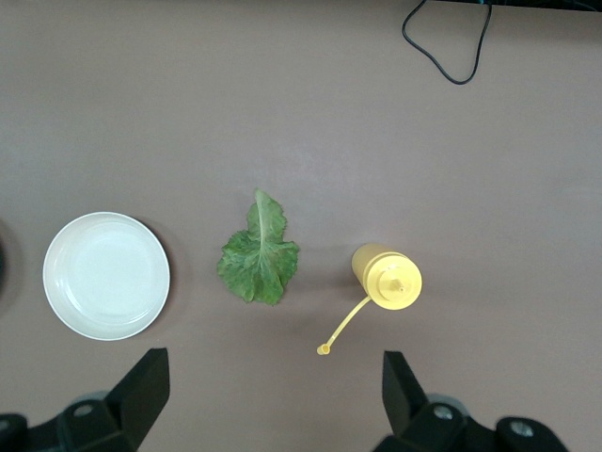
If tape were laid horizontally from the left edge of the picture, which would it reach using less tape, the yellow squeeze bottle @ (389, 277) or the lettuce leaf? the lettuce leaf
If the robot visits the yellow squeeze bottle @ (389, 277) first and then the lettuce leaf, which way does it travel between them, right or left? left
